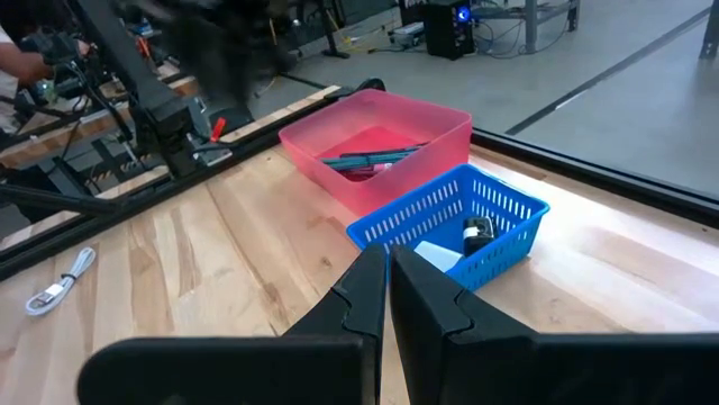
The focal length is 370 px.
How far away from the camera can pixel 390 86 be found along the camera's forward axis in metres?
3.300

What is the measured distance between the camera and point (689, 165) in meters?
1.595

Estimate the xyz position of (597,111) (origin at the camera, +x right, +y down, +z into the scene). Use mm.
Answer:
(1399, -511, 2120)

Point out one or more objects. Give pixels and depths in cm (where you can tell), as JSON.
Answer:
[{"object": "white card", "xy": [438, 255]}, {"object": "pink bin", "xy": [381, 129], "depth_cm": 64.9}]

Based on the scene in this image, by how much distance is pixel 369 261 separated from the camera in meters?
0.091

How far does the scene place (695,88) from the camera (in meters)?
2.053

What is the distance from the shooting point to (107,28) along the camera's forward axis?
1.765 feet

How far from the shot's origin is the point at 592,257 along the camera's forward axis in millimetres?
327

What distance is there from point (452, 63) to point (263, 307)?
11.212 feet

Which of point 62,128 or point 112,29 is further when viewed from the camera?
point 62,128

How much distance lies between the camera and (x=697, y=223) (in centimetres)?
32.7

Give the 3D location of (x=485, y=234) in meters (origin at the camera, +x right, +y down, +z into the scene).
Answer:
(0.118, 0.032, 0.337)

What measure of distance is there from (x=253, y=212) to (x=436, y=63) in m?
3.332

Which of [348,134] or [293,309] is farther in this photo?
[348,134]

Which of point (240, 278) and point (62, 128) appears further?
point (62, 128)

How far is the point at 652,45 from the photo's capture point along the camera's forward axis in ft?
8.668

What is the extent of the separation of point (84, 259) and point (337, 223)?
1.267ft

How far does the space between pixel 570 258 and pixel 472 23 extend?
3.506 m
